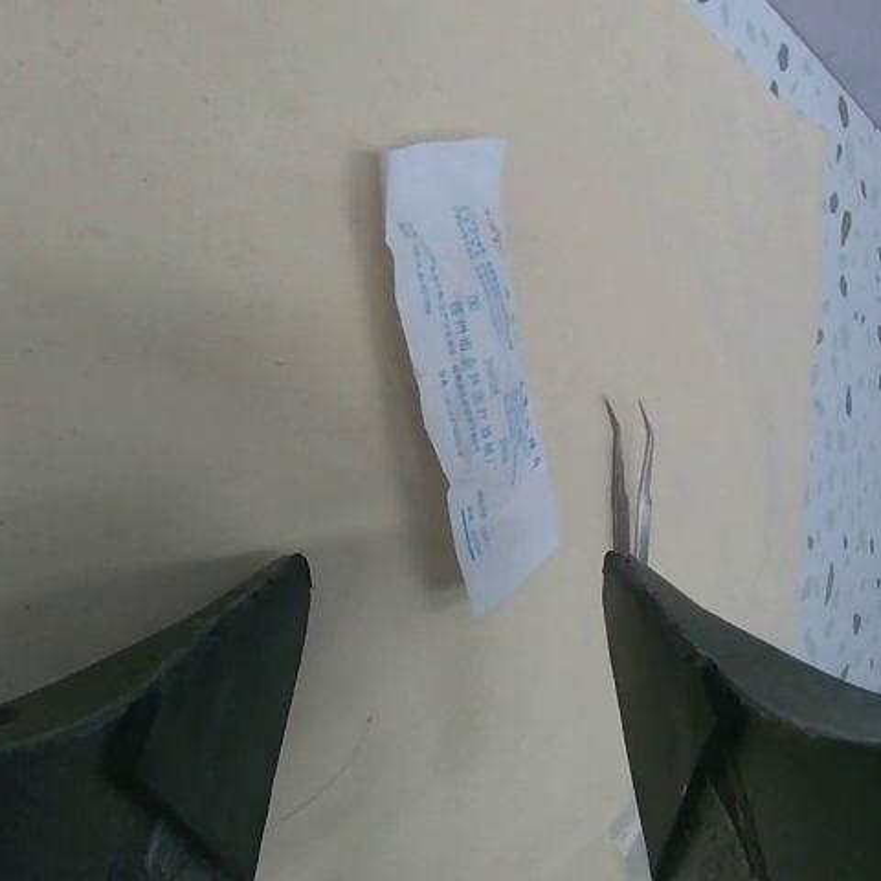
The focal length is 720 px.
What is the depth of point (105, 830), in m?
0.07
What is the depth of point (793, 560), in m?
0.39
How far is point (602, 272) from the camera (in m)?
0.24
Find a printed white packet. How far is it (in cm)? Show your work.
Position in the image: (470, 413)
Edge pixels: (438, 142), (503, 598)
Span in the image = √((503 − 438)² + (598 − 142)²) = 461 px
Physical span ≈ 11.6 cm
Depth = focal length × physical span / span in the image = 720 × 11.6 / 461 = 18.1 cm
